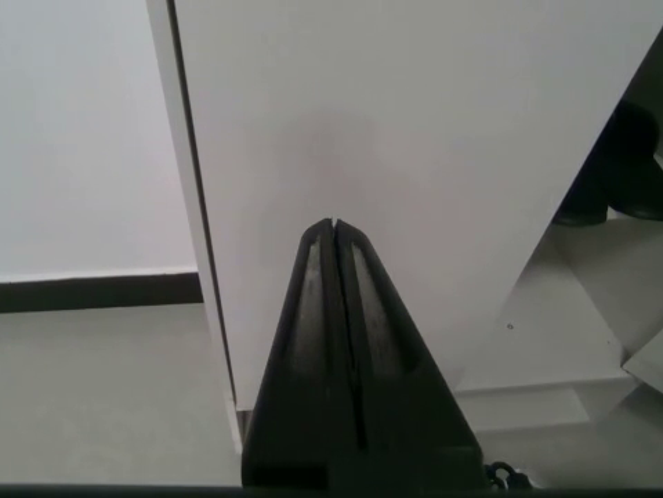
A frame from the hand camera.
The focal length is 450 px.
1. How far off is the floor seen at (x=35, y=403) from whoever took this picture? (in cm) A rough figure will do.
It's 62 centimeters away.
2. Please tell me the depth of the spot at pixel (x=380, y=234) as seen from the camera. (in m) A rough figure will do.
Approximately 0.32 meters.
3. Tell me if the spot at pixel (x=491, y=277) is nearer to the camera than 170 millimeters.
No
